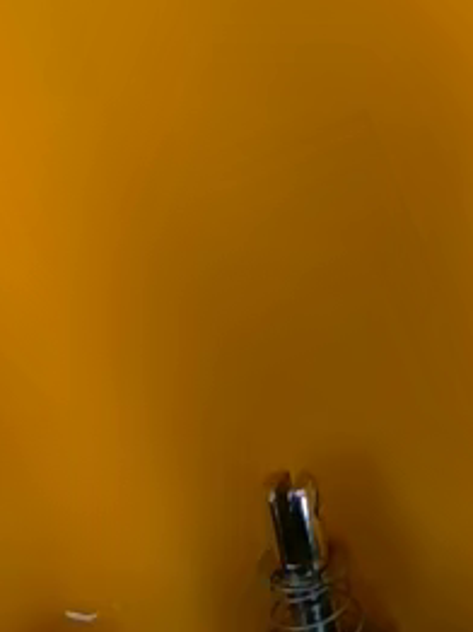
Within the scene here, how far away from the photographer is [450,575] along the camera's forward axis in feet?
0.344

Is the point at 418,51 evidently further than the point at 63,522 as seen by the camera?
No

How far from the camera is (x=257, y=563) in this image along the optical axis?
0.107 metres

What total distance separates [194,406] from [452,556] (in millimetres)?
32

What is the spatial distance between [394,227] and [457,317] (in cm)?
1.1

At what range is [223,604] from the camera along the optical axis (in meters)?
0.110

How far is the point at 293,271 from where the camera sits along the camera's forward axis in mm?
94

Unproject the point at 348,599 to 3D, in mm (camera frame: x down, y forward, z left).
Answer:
(30, 104, -12)

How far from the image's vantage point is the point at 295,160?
0.089m

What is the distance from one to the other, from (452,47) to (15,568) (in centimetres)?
7.4

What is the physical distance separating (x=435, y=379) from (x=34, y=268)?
1.65 inches

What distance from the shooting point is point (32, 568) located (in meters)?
0.111

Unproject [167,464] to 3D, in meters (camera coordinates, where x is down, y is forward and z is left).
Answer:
(0.016, 0.104, 0.007)

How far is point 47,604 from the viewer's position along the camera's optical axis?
4.43 inches

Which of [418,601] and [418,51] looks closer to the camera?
[418,51]

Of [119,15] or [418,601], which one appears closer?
[119,15]

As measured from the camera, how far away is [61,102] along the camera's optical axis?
9.0 centimetres

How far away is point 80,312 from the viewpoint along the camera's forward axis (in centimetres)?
9.8

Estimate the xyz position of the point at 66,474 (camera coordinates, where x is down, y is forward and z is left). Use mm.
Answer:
(17, 106, 18)
